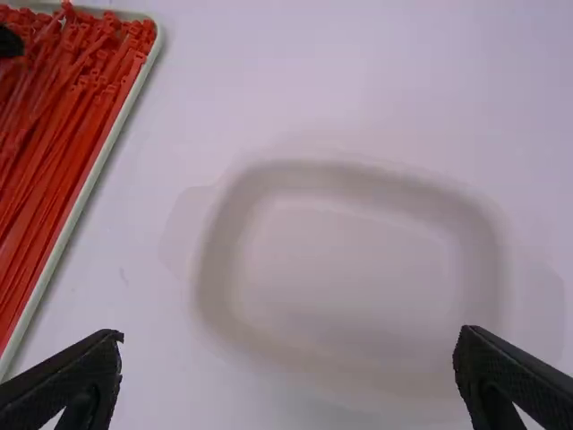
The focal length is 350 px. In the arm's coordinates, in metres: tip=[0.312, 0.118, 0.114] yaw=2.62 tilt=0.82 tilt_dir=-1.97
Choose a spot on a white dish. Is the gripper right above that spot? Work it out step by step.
White dish: pixel (349, 269)
Spot straight below the gripper: (318, 349)
Error right in the image ~ 0.022 m
Error up in the image ~ 0.053 m
Image right, in the arm's axes = (cos(yaw), sin(yaw)) = (cos(2.62), sin(2.62)) = (-0.867, 0.498)
Image up, in the arm's axes = (-sin(yaw), cos(yaw)) = (-0.498, -0.867)
Move = error right * image right + error up * image up = 0.022 * (-0.867, 0.498) + 0.053 * (-0.498, -0.867) = (-0.045, -0.035) m
Goal = tip + move = (0.312, 0.118) + (-0.045, -0.035) = (0.267, 0.083) m
Length of the move = sqrt((-0.045)**2 + (-0.035)**2) = 0.057 m
Lined up (within 0.02 m)? 0.057 >= 0.02, so no
